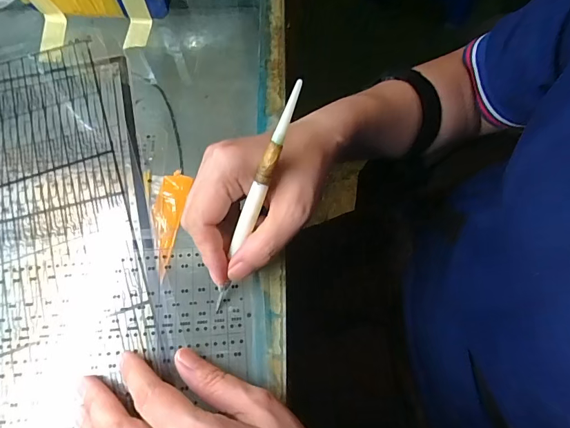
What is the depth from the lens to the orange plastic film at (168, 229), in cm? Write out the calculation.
Edge pixels: (190, 176), (160, 278)
True size parallel to the image plane ≈ 7.6 cm
Size in the image = √((190 - 160)² + (278 - 176)²) = 106 px
Focal length ≈ 390 px
Distance = focal length × true size / size in the image = 390 × 7.6 / 106 = 28.0 cm
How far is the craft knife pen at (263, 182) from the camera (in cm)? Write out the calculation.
Edge pixels: (299, 79), (216, 311)
True size parallel to the image plane ≈ 14.9 cm
Size in the image = √((299 - 216)² + (311 - 79)²) = 246 px
Distance = focal length × true size / size in the image = 390 × 14.9 / 246 = 23.6 cm
